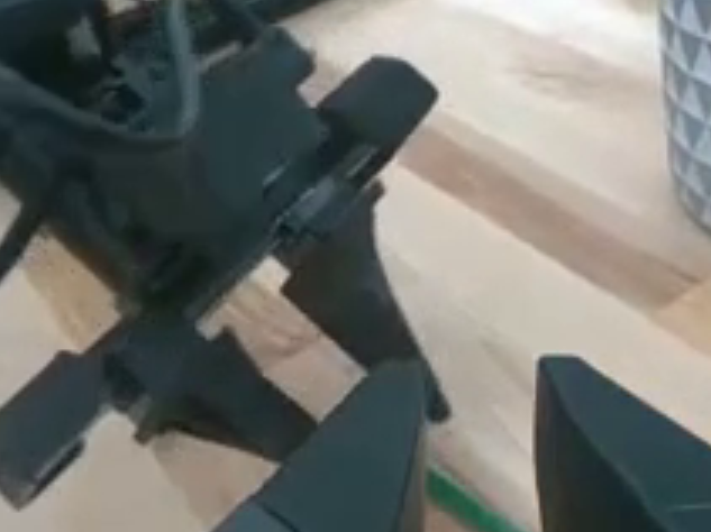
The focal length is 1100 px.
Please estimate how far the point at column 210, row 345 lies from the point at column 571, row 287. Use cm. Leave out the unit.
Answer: 17.9
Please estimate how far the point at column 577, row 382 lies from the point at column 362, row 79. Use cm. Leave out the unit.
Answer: 26.9
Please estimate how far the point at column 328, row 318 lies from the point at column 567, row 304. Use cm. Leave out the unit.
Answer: 11.3
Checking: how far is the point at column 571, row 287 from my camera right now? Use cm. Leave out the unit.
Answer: 43.9
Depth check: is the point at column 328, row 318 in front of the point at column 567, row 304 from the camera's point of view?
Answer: Yes
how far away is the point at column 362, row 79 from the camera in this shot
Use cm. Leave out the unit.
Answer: 35.7
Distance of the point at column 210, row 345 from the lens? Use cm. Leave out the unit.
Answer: 31.4
